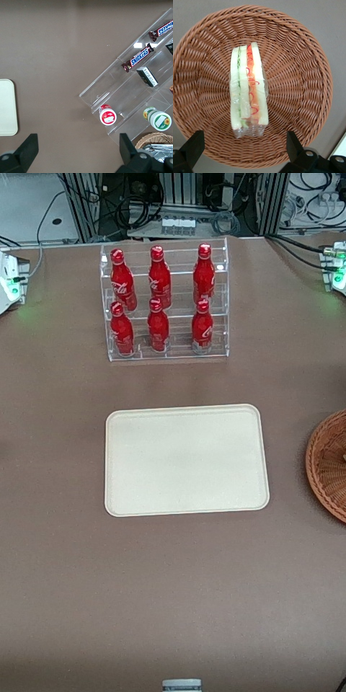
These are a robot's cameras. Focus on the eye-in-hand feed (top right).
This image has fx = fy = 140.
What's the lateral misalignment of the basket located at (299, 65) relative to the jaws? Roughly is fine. 4 inches right
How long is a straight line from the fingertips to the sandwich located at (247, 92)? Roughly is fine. 2 inches
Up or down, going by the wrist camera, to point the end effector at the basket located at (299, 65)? up
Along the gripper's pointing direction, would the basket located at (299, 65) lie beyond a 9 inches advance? no
